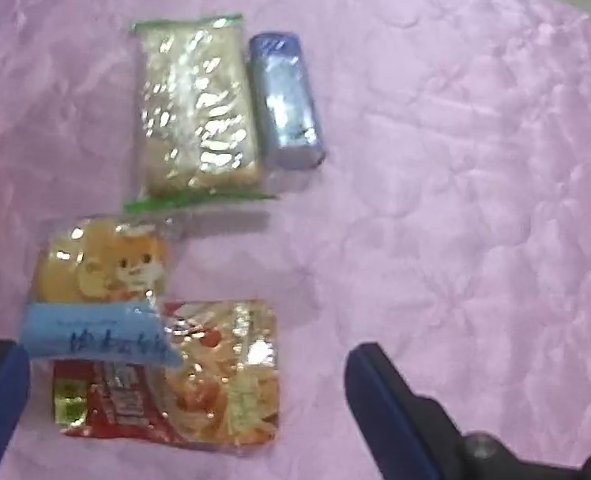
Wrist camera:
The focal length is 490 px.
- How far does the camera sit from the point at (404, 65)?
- The point at (404, 65) sits about 28.7 cm away.
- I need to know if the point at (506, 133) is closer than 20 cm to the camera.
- no
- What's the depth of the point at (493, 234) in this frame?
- The point at (493, 234) sits about 24.5 cm away.
